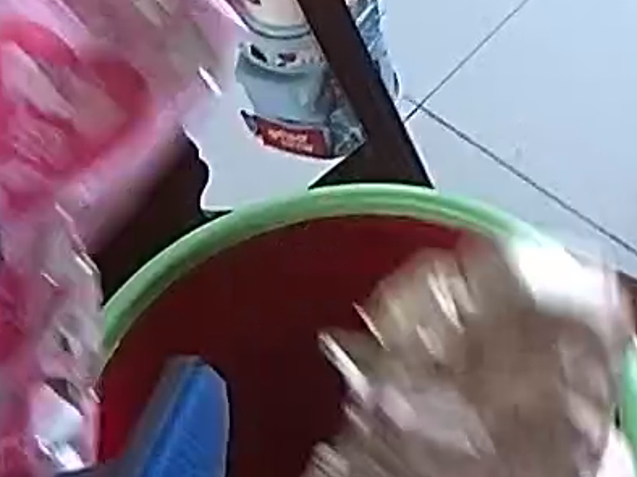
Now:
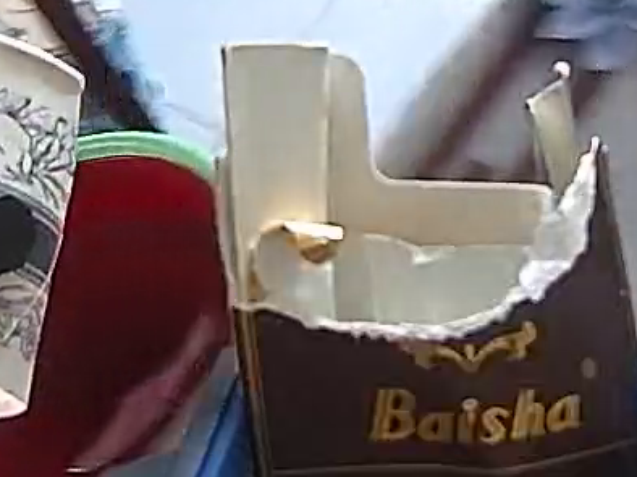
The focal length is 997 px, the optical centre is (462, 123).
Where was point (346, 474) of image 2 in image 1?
moved
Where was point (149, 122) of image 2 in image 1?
[398, 130]
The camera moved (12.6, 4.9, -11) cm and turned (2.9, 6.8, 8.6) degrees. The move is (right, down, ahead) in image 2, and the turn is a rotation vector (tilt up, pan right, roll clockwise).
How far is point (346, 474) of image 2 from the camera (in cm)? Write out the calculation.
In image 1: it moved, so can't triangulate
Depth ≈ 10.9 cm
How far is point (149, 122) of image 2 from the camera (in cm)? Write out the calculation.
In image 1: (398, 130)
Lens distortion: too large to triangulate
Depth ≈ 73.2 cm
